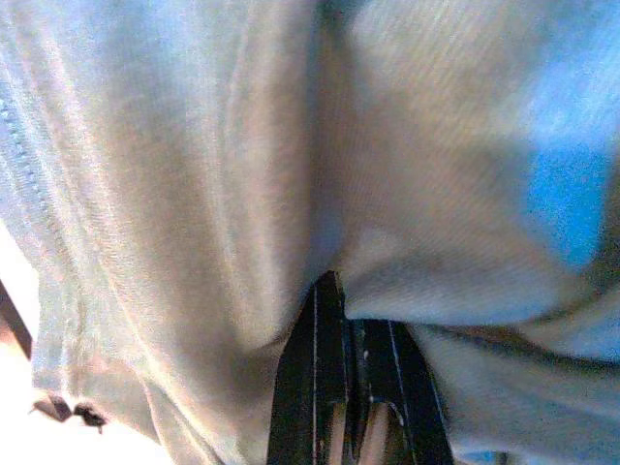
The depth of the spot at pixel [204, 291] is 0.090 m.
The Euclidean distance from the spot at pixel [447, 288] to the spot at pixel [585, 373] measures 0.029 m.
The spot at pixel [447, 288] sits 0.074 m from the camera.
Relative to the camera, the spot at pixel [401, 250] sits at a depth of 0.075 m.
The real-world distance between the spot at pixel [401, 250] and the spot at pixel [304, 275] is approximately 0.020 m.
